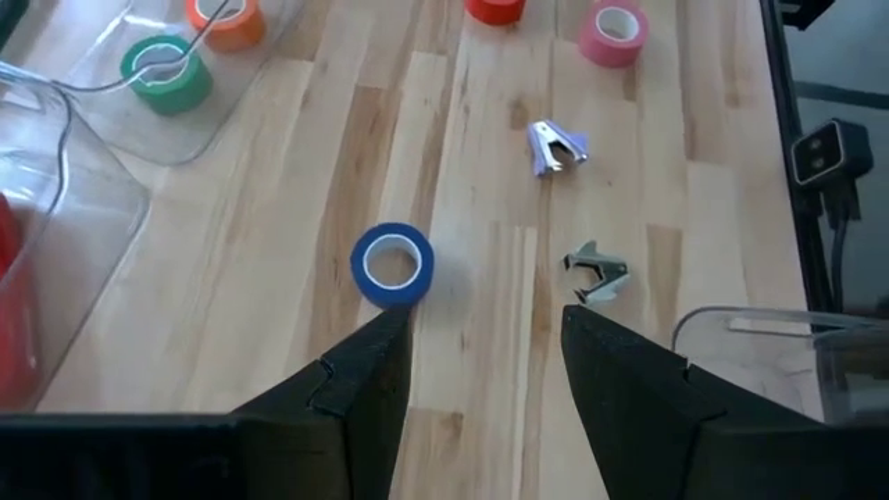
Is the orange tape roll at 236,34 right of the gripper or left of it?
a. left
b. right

a.

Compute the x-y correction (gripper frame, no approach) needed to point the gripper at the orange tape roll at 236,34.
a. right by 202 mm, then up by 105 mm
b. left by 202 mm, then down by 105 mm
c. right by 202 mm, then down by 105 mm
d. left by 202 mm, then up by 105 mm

d.

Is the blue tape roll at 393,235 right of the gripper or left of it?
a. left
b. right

a.

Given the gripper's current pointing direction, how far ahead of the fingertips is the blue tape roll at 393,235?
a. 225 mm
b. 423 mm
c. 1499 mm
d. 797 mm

a.

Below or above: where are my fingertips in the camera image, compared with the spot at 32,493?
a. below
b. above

b.

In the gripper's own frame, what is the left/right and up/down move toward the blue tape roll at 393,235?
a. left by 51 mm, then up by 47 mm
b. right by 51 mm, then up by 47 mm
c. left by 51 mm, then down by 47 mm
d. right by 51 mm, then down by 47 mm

c.

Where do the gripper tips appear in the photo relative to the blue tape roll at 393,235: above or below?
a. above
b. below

b.

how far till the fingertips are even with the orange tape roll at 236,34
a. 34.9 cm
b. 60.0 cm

a.

